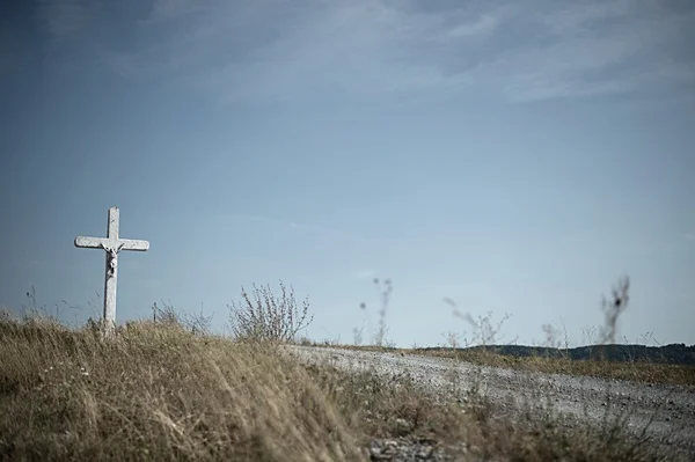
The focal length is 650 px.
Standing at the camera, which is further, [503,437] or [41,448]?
[41,448]

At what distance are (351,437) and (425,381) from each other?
4.98 metres

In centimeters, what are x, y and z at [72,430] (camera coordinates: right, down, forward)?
(-348, 252, 822)

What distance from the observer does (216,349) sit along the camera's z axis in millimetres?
10133

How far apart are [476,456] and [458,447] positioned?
27 cm

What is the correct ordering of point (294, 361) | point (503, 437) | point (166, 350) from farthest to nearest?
point (166, 350)
point (294, 361)
point (503, 437)

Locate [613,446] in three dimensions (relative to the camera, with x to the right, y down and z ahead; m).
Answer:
(2.63, 2.13, 6.44)

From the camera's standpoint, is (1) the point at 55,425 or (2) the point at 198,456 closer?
(2) the point at 198,456

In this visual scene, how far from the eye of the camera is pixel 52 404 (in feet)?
30.8

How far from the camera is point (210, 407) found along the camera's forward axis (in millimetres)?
7734

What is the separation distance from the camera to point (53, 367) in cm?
1125

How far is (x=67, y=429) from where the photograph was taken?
27.8 ft

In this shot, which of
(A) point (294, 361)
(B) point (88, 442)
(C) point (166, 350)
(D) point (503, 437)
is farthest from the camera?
(C) point (166, 350)

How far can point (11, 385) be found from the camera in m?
11.3

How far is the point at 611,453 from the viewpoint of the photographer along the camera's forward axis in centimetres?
614

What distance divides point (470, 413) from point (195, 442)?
3.07 m

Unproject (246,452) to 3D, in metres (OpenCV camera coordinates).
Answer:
(-1.00, 2.18, 6.41)

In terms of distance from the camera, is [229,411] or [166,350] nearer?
[229,411]

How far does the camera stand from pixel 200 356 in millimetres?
10102

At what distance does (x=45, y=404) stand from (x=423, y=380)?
6081mm

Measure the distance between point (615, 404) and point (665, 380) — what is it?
420cm

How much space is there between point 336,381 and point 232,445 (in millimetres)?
2057

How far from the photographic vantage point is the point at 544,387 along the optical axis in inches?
474
